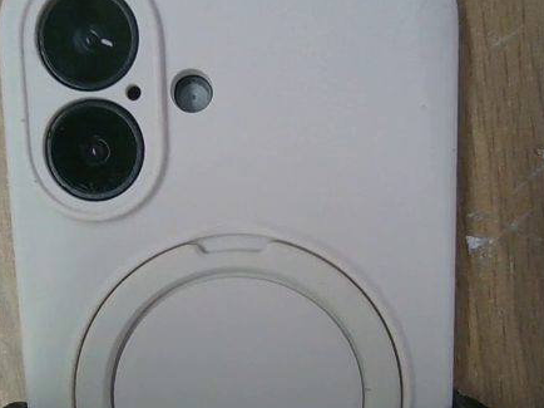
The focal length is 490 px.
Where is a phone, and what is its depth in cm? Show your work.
Location: (232, 126)
Edge pixels: (15, 257), (454, 257)
Size in pixels = 454 - 15 = 439 px
Real size ≈ 7.5 cm
Distance from the camera = focal length * real size / size in pixels = 490 * 7.5 / 439 = 8.4 cm
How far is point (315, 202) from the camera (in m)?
0.081
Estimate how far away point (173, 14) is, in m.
0.078
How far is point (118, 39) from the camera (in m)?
0.079
